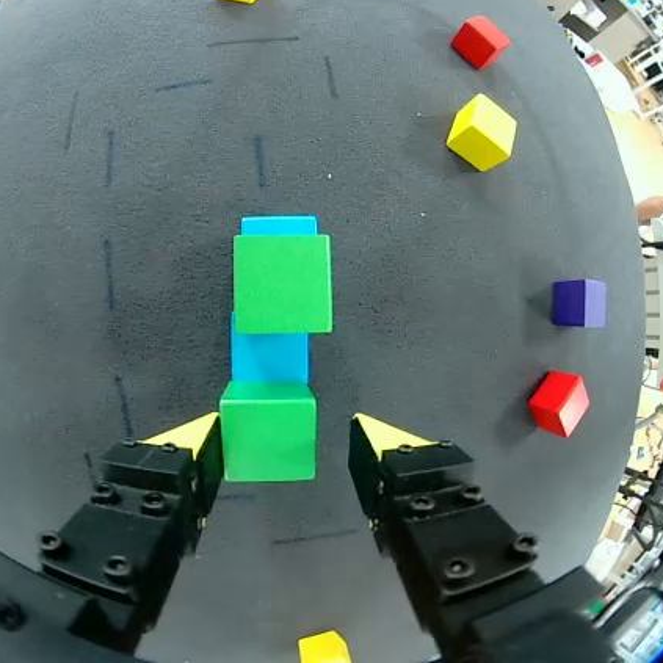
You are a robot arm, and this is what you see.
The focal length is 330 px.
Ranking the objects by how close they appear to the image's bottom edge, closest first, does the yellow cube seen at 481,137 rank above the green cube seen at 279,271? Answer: no
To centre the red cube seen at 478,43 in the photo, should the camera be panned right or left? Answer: right
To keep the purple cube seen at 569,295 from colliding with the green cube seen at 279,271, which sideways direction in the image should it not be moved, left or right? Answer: left
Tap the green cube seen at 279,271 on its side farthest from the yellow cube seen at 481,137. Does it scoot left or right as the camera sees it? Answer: right
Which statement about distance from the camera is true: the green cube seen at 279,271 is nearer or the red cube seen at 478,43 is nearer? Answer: the green cube is nearer
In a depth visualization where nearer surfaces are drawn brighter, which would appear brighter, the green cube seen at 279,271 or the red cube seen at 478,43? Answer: the green cube
